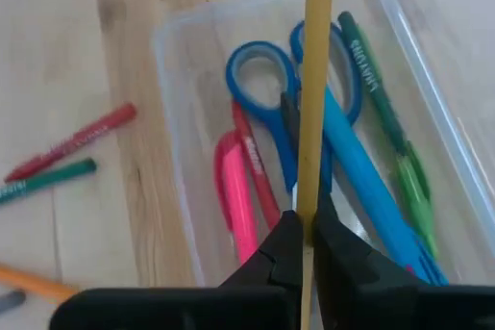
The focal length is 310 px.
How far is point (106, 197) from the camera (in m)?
0.183
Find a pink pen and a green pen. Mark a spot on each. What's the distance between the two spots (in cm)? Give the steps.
Pink pen: at (232, 192), depth ≈ 16.5 cm
Green pen: at (411, 176), depth ≈ 16.2 cm
Difference across the image ≈ 9.4 cm
Depth difference = 16.5 - 16.2 = 0.3 cm
Straight-line distance = √(difference across the image² + depth difference²) = √(9.4² + 0.3²) = 9.4 cm
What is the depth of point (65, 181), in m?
0.188
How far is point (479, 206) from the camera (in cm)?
16.2
